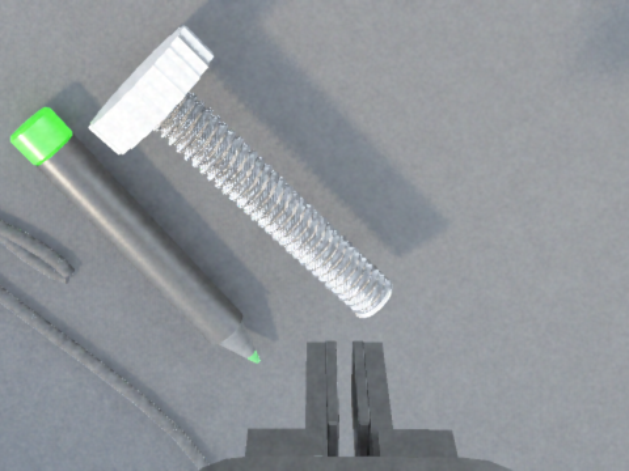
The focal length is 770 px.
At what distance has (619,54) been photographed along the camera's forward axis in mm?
228

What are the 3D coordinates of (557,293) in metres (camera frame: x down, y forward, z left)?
(0.020, 0.268, -0.084)

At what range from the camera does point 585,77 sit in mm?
231

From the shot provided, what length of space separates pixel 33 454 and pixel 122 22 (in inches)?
7.04

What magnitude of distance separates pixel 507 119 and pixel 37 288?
0.167 metres

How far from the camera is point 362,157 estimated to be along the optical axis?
243mm

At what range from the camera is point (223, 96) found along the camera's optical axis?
0.232 meters

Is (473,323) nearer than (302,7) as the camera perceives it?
No

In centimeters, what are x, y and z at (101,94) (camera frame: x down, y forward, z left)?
(-4.3, 23.1, 6.4)

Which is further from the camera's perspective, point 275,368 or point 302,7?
point 275,368

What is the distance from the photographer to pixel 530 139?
9.46 inches

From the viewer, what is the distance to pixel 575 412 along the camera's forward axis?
29.5cm

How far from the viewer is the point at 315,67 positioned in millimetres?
228

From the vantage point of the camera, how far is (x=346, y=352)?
280mm

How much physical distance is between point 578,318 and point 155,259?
0.487 feet

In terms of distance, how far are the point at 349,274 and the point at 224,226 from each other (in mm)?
48
